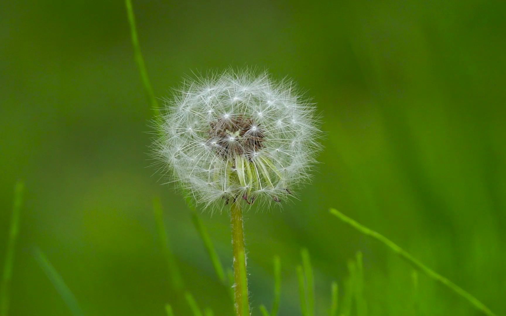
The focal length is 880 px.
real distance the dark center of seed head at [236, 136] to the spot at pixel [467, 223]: 142 millimeters
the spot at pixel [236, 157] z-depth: 244 millimeters
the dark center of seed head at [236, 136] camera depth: 247 millimeters
